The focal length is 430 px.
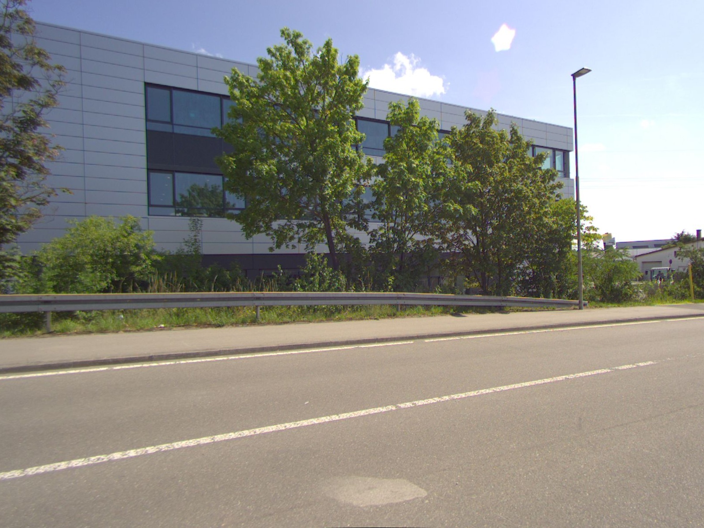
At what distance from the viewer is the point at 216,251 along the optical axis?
24.7 metres

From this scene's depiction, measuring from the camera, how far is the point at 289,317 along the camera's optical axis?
11.1 metres

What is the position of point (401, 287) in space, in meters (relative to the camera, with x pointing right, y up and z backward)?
(1.62, -0.73, -13.81)

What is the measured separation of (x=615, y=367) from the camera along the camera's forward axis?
6.37m

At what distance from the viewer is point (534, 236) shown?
16.6 meters

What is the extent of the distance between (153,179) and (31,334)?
659 inches

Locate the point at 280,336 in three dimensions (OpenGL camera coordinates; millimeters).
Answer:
(-1358, -1342, -8409)

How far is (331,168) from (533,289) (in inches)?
355

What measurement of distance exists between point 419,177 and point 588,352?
842 cm

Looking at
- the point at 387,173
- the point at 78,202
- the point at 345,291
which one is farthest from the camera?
the point at 78,202

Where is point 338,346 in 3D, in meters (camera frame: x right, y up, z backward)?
(-0.24, -1.48, -8.14)

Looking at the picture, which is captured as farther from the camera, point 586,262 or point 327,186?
point 586,262

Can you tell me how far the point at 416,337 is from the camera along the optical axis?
9.19 metres

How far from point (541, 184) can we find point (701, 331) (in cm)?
808

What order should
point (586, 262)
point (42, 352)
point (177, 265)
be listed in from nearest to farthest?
point (42, 352) → point (177, 265) → point (586, 262)

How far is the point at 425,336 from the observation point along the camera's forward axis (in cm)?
920

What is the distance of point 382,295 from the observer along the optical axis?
1200 centimetres

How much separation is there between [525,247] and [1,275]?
640 inches

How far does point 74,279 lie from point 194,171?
15.7 m

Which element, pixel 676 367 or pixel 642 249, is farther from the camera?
pixel 642 249

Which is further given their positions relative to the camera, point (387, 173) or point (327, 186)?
point (387, 173)

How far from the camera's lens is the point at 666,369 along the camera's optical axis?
6.34m

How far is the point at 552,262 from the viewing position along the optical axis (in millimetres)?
16496
